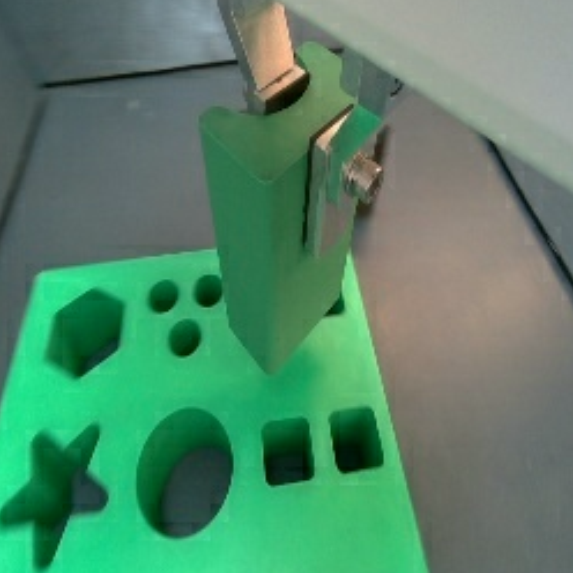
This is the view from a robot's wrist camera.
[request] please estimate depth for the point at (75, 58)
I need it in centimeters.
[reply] 45.6 centimeters
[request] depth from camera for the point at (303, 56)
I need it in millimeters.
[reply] 143 millimeters
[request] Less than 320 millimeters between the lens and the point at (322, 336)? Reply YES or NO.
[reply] YES
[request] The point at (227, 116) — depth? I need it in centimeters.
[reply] 12.4 centimeters
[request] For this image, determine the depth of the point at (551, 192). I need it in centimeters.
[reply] 34.3 centimeters
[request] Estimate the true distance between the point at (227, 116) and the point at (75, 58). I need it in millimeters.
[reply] 454 millimeters
